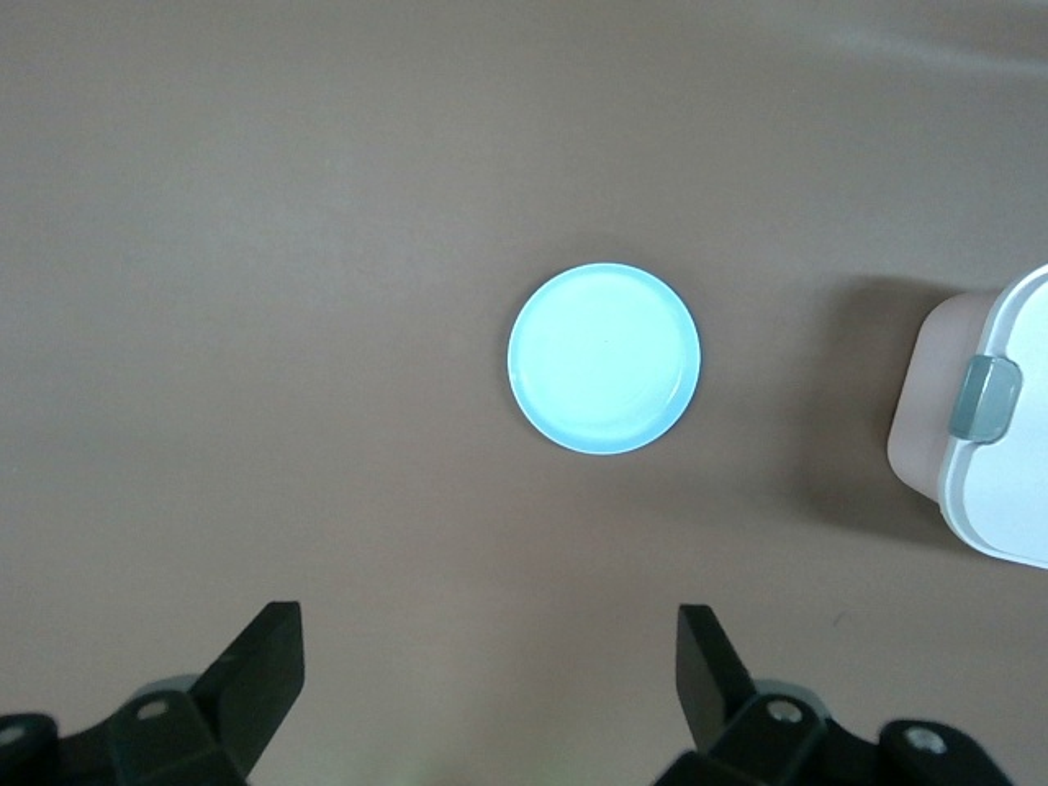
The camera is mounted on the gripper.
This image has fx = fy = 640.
Operator: Determine the physical width of the round blue plate. (Unit: meters) Format: JSON
Robot: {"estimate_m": 0.189}
Operator: Do you think the round blue plate or the white box is closer to the camera? Format: JSON
Robot: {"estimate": "white box"}
Operator: Quick one: depth of the tabletop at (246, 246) in meters? Format: JSON
Robot: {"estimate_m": 0.624}
